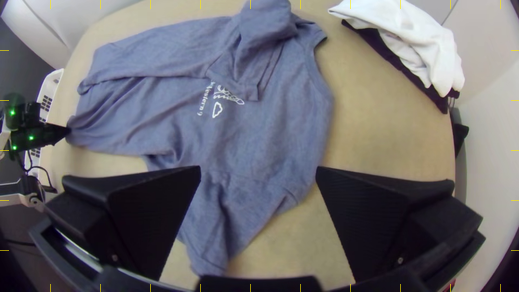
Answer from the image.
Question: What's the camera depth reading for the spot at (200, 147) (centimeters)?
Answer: approximately 24.6 cm

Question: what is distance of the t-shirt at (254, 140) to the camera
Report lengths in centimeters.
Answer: approximately 24.1 cm

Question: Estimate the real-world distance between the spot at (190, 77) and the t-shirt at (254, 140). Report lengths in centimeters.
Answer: approximately 15.3 cm

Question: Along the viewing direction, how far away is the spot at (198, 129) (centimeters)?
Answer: approximately 25.7 cm

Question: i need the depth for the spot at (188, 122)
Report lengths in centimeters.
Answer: approximately 26.4 cm

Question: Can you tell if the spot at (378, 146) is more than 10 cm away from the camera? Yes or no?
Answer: yes

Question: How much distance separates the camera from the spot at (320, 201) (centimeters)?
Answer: approximately 21.5 cm

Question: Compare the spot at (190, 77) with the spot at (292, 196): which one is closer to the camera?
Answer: the spot at (292, 196)

